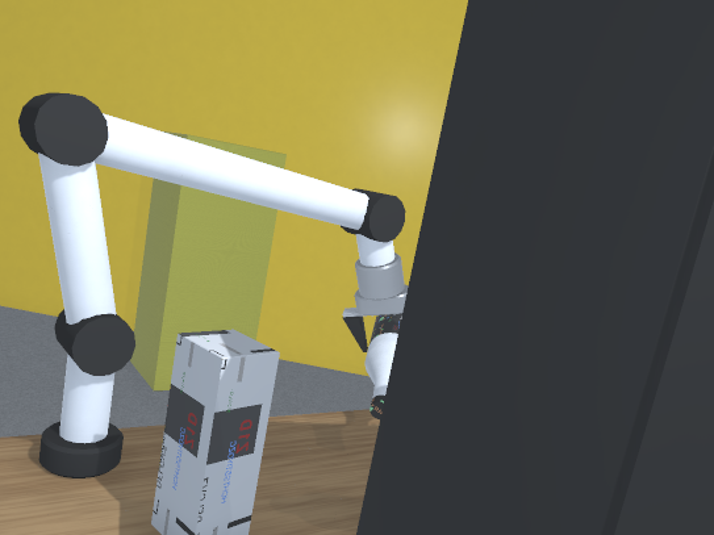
Q1. For the box at (213, 441) and the spot at (493, 54), how much farther from the camera is the first? A rough figure will do. Reply in plain English.
A1. Roughly 13 centimeters farther from the camera.

Q2. For the spot at (42, 417) and the spot at (250, 459), how much farther from the camera is the first? A rough figure will do. Reply in plain English.
A2. Roughly 196 centimeters farther from the camera.

Q3. For the spot at (304, 456) and the spot at (61, 430), how much farther from the camera is the first? A rough figure will do. Reply in plain English.
A3. Roughly 15 centimeters farther from the camera.

Q4. For the spot at (384, 381) and the spot at (83, 398), how much farther from the camera is the first? A rough figure will do. Reply in plain English.
A4. Roughly 23 centimeters farther from the camera.

Q5. Distance, the spot at (493, 54) to the box at (213, 441)? A rough figure will do. Reply in plain English.
A5. 39 centimeters or so.

